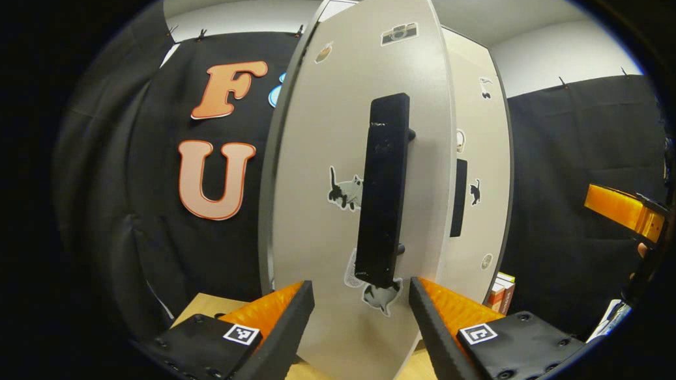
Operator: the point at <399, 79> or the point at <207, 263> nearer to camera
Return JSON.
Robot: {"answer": "point at <399, 79>"}
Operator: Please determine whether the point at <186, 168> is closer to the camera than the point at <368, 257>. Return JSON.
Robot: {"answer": false}
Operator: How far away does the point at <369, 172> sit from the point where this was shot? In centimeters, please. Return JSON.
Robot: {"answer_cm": 14.8}
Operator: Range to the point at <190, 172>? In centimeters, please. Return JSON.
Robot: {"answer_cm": 55.9}
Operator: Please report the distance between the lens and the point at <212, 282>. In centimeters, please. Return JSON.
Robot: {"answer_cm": 60.2}
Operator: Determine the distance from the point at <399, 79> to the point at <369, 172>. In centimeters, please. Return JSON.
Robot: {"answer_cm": 10.8}
